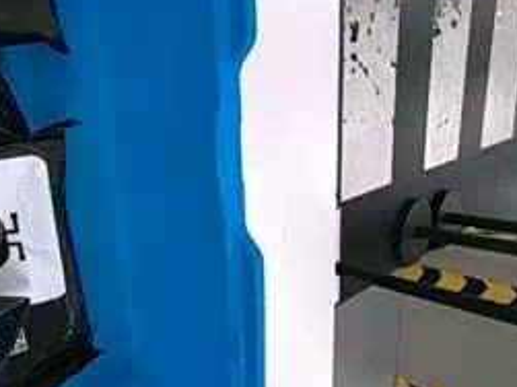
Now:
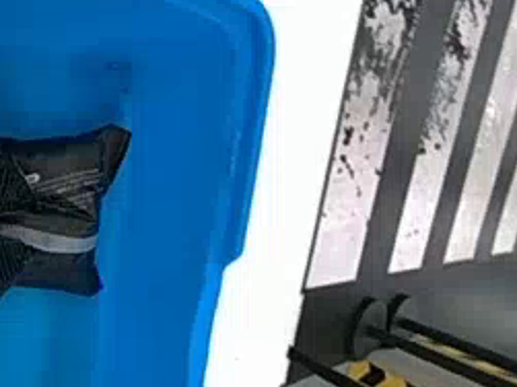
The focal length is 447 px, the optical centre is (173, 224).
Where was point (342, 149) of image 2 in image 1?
[351, 47]
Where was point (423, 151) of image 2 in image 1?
[438, 31]
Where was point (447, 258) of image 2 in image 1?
[485, 142]
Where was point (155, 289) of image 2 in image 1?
[165, 122]
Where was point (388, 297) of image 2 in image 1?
[429, 194]
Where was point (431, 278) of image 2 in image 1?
[471, 166]
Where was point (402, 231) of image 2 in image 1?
[431, 123]
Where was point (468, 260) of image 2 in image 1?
[508, 140]
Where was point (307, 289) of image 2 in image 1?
[343, 202]
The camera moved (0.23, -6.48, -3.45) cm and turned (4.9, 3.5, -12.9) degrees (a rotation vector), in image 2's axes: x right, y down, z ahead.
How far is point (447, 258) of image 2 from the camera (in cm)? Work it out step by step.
Match in image 1: (485, 142)
Lens distortion: small
With the camera's turn undone = (485, 142) rotated by (-4.9, -3.5, 12.9) degrees = (450, 248)
Shift in y = 248 - 258 = -10 px
Pixels from centre = 248 - 224 = 24 px
Depth = (focal length × move down - pixels from centre × move ahead) / shift = (447 × (-6.48) - 24 × (-3.45)) / (-10) = (-2896.56 - (-82.8)) / (-10) = -2813.76 / (-10) = 281.4 cm
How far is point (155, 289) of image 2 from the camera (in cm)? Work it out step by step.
Match in image 1: (165, 122)
Lens distortion: small
With the camera's turn undone = (165, 122) rotated by (-4.9, -3.5, 12.9) degrees = (157, 159)
Shift in y = 159 - 289 = -130 px
Pixels from centre = 159 - 224 = -65 px
Depth = (focal length × move down - pixels from centre × move ahead) / shift = (447 × (-6.48) - (-65) × (-3.45)) / (-130) = (-2896.56 - 224.25) / (-130) = -3120.81 / (-130) = 24.0 cm
